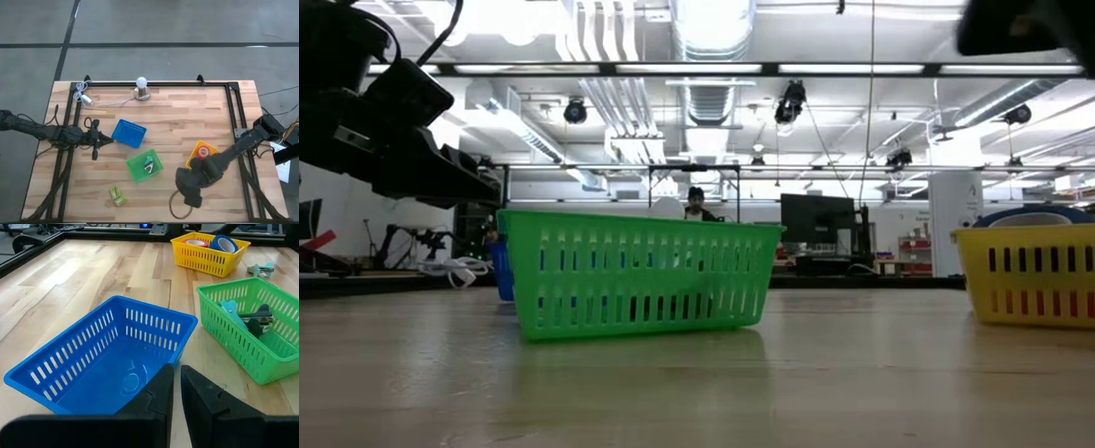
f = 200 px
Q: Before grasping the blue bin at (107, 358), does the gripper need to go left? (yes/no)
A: Yes.
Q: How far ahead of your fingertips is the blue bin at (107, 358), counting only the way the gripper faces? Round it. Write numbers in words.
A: Fourteen centimetres.
